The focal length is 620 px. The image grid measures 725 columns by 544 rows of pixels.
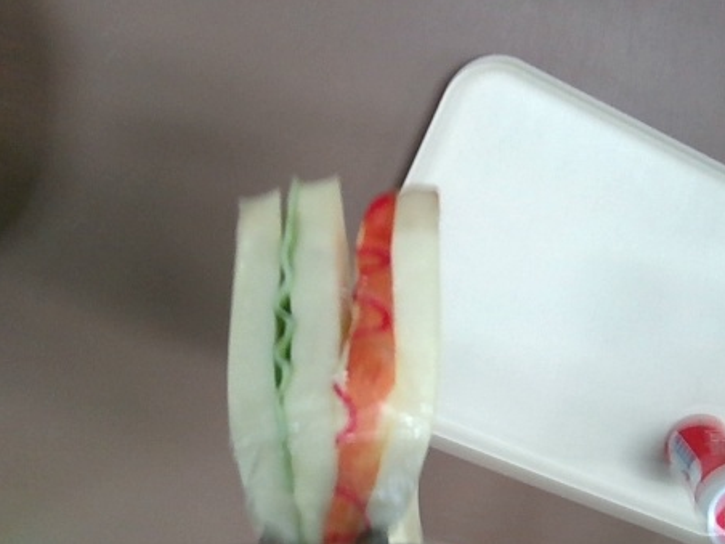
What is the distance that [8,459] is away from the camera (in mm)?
507

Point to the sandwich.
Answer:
(337, 389)

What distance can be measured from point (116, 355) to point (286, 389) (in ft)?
1.25

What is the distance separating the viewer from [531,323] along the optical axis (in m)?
0.44

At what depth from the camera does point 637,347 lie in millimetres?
440

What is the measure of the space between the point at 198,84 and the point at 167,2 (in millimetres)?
48

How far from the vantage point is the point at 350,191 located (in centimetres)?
42.2

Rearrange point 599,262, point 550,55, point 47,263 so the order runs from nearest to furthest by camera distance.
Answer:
point 550,55 → point 599,262 → point 47,263

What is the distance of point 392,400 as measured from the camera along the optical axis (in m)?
0.13

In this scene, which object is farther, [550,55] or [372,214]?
[550,55]

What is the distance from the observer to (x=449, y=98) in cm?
39.7

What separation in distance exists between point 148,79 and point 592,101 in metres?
0.28

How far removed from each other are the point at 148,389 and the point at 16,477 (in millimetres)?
144

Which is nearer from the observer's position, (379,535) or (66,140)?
(379,535)

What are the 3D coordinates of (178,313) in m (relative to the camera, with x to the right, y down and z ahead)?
(-0.131, 0.031, 0.458)

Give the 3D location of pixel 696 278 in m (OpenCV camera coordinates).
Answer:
(0.236, 0.004, 0.421)

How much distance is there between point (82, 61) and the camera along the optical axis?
1.338 ft

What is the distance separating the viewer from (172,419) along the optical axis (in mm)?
486
